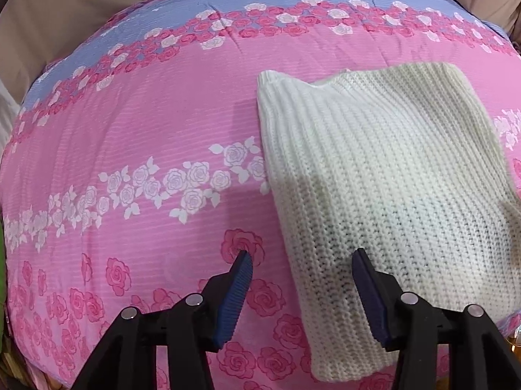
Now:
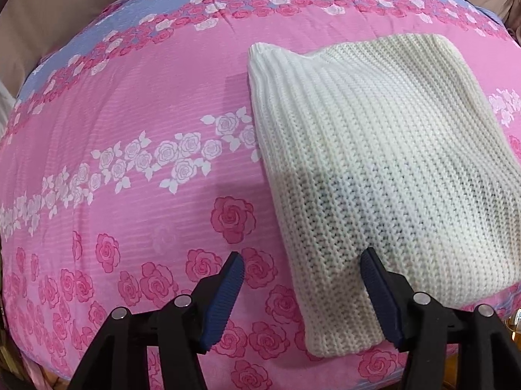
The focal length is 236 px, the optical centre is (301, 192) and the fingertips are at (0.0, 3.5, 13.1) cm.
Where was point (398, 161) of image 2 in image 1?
[406, 204]
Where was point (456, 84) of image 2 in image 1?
[466, 118]
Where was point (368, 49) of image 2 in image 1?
[379, 79]
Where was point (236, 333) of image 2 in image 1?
[245, 357]
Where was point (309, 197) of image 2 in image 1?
[317, 234]
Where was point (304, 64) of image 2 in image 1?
[314, 96]
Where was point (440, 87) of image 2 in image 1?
[449, 121]
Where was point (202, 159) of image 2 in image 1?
[211, 190]
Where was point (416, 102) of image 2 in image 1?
[425, 139]
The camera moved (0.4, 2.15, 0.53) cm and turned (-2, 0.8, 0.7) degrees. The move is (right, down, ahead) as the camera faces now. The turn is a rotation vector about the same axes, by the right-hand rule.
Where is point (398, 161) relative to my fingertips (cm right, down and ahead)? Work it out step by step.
In image 1: (406, 204)
Lens distortion: too large to triangulate
Depth by eye ≈ 13.8 cm
Right of the camera ≈ 6.1 cm
Down from the camera ≈ -2.0 cm
Offset = (right, down, depth) - fingertips = (6.1, -2.0, 13.8) - (0.0, 3.5, 13.1) = (6.1, -5.5, 0.7) cm
If I closed now, would that point be between the fingertips? no
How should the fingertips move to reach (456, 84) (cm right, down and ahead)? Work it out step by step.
In image 1: (466, 118)
Lens distortion: too large to triangulate
Depth by eye ≈ 15.9 cm
Right of the camera ≈ 13.8 cm
Down from the camera ≈ -9.6 cm
Offset = (right, down, depth) - fingertips = (13.8, -9.6, 15.9) - (0.0, 3.5, 13.1) = (13.8, -13.1, 2.8) cm
If I closed now, would that point be between the fingertips? no
